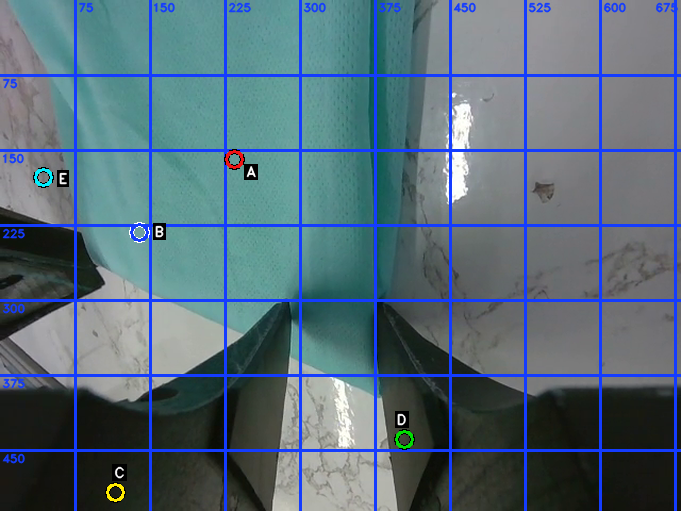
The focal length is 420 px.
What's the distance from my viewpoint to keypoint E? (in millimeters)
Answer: I'd say 308 mm.
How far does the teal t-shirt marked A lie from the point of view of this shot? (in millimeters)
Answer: Roughly 156 mm.
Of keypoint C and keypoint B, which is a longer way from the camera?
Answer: The more distant is keypoint B.
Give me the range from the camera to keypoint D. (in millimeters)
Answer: Looks like 89 mm.
